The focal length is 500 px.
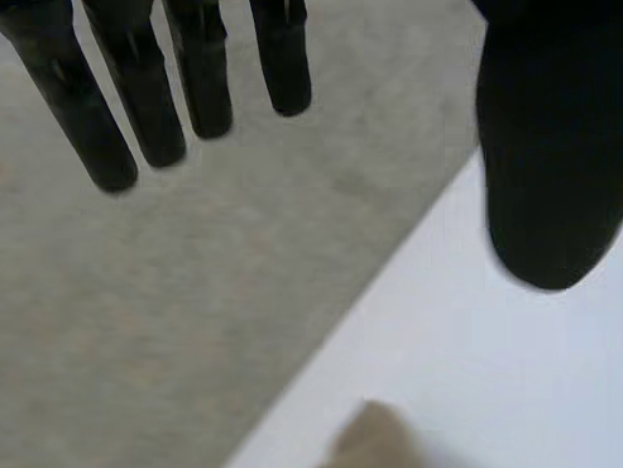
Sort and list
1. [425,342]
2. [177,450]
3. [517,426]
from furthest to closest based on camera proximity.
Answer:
1. [177,450]
2. [425,342]
3. [517,426]

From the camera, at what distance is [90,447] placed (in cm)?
51.2

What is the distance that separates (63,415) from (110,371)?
0.07 meters

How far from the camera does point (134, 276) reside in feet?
1.75

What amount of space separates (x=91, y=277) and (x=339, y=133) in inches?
13.44

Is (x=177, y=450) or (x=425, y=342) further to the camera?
(x=177, y=450)

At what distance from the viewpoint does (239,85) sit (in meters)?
0.59

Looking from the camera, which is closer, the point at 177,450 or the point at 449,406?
the point at 449,406

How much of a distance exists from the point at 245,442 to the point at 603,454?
0.41 metres

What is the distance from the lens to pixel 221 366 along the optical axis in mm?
568

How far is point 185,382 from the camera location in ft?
1.81

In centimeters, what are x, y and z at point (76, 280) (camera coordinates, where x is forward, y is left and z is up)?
(51.2, 25.0, -4.9)

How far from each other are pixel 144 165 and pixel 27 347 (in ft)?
0.75

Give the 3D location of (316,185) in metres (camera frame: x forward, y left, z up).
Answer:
(0.620, -0.006, 0.060)

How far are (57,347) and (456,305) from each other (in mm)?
407

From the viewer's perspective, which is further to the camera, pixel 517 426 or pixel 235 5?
pixel 235 5

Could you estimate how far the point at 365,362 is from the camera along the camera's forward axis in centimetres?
50.7

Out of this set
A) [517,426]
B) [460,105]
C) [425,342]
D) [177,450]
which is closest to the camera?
[517,426]

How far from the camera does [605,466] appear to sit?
25.8 cm

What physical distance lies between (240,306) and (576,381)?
0.37 metres

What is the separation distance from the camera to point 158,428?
0.54m

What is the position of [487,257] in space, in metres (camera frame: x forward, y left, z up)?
(0.484, -0.168, -0.023)

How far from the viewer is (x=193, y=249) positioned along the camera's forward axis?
56.0cm
